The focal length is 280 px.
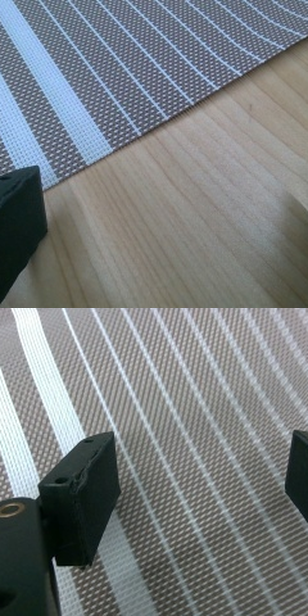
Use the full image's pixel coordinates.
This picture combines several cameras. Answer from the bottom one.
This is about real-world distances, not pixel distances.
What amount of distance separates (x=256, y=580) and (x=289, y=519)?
0.031m

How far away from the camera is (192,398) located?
0.142 m

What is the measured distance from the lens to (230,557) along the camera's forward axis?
0.119 metres

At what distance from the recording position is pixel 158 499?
0.424 ft

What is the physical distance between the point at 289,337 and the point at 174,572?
0.451ft

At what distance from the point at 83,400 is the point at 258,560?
113mm

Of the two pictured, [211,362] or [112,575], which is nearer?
[112,575]

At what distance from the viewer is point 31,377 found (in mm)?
147

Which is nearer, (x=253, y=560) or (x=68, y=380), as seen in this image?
(x=253, y=560)

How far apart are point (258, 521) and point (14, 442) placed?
0.377ft

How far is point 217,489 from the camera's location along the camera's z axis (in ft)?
0.419

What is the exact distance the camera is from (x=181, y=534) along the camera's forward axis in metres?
0.124

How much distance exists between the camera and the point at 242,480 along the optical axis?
0.128 meters

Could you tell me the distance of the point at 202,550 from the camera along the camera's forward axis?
121mm

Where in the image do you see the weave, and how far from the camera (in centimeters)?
(204, 404), 14.0 centimeters

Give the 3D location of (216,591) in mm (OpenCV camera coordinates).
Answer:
(27, 56, 116)

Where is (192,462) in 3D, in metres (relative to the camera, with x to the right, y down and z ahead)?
(0.019, 0.000, 0.132)
